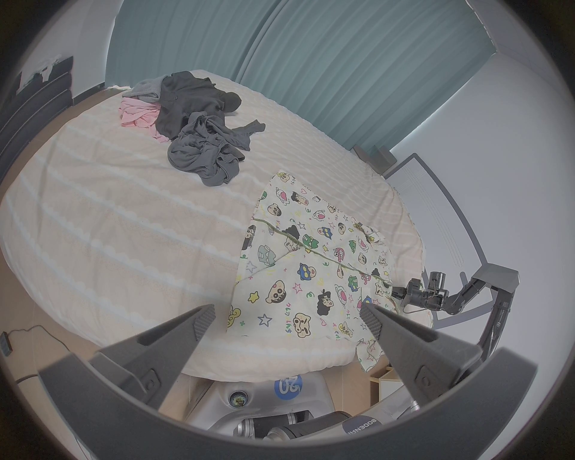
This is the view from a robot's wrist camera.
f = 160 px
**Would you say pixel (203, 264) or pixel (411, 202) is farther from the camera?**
Pixel (411, 202).

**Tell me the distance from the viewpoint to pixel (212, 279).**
24.5 centimetres.

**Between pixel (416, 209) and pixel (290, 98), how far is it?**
146.6 centimetres.

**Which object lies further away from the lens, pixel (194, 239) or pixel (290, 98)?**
Pixel (290, 98).

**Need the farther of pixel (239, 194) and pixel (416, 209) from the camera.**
Pixel (416, 209).

